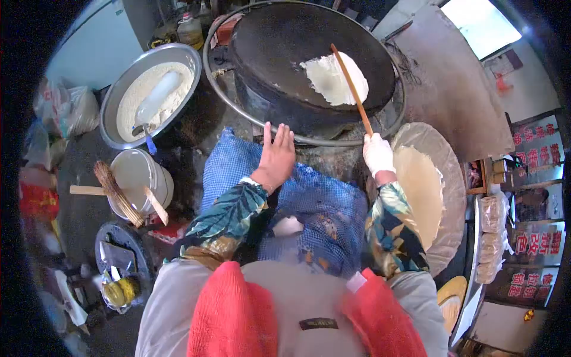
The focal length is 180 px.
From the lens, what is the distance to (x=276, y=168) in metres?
0.383

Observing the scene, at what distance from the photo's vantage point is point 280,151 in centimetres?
40.2

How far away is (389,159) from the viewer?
1.362 ft

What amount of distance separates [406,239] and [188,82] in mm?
970

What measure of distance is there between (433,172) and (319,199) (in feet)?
2.416

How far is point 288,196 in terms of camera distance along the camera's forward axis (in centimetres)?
53.7

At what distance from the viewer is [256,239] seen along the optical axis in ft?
1.206

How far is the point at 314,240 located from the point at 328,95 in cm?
39.0

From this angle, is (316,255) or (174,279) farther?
(316,255)

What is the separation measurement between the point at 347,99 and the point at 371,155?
0.627 feet

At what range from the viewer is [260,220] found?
16.58 inches

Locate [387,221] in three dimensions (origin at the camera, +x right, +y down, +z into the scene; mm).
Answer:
(190, 68, 356)

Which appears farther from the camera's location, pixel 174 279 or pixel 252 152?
pixel 252 152

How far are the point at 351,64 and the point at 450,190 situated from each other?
881 mm

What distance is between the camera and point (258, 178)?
0.357 metres

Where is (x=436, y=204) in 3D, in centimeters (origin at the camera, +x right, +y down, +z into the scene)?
(78.1, 8.4, 81.9)

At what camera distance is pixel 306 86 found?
450mm

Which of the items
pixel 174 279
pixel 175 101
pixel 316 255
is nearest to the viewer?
pixel 174 279

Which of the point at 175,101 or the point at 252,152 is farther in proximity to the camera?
the point at 175,101

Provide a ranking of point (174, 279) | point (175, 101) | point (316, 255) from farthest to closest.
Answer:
point (175, 101), point (316, 255), point (174, 279)

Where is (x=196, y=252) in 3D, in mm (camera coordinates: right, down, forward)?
(-153, 93, 233)

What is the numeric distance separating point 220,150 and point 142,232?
362 millimetres

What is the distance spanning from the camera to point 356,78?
1.518ft
